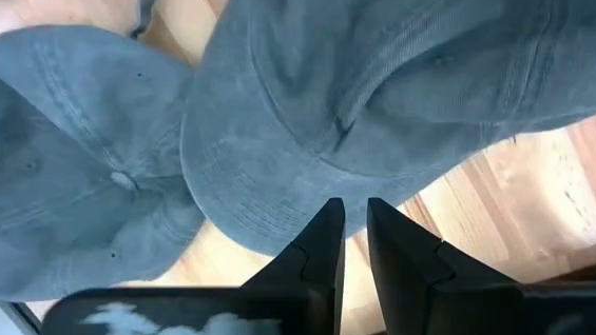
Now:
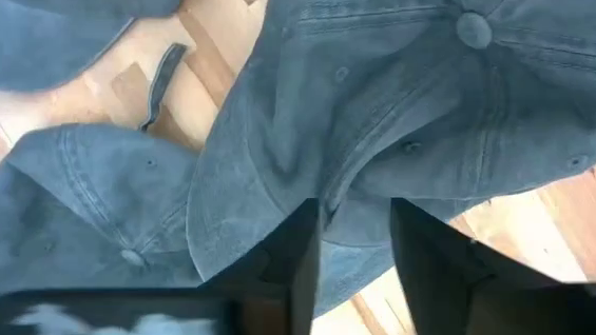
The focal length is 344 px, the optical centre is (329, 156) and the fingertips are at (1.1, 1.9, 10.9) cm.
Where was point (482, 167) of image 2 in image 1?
[527, 84]
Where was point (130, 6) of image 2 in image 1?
out of view
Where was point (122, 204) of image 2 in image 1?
[109, 119]
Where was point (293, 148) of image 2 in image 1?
[305, 54]
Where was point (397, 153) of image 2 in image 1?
[424, 66]
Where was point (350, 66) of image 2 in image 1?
out of view
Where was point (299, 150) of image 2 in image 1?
[311, 56]
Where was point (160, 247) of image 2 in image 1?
[153, 171]
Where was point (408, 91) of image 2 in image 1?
out of view
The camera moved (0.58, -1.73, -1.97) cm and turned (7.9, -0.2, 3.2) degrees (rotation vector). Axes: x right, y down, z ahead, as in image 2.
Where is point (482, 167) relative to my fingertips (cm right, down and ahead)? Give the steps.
Same point in image 1: (527, 84)
Lens distortion: small
Without the rotation = (527, 84) rotated by (-7.9, 0.2, -3.2) degrees = (521, 122)
Shift in y = 122 - 167 = -45 px
Pixels from centre = 122 - 156 = -34 px
Depth = (focal length * move down - pixels from centre * move ahead) / shift = (344 * (-1.73) - (-34) * (-1.97)) / (-45) = (-595.12 - 66.98) / (-45) = -662.1 / (-45) = 14.7 cm
Right of the camera = (x - centre x) * depth / focal length = (482 - 329) * 14.7 / 344 = 6.5 cm
Down from the camera = (y - centre y) * depth / focal length = (167 - 156) * 14.7 / 344 = 0.5 cm
Offset = (right, down, depth) - fingertips = (6.5, 0.5, 14.7) - (1.1, 1.9, 10.9) = (5.4, -1.4, 3.8) cm
Between the fingers? no
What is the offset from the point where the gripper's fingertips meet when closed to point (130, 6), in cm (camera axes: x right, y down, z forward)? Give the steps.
Same point in image 1: out of view, so can't triangulate
Depth by eye: about 20.6 cm
Right of the camera: about -12.1 cm
Down from the camera: about -9.1 cm
Offset = (right, down, depth) - fingertips = (-12.1, -9.1, 20.6) - (1.1, 1.9, 10.9) = (-13.2, -11.0, 9.7) cm
Between the fingers? no
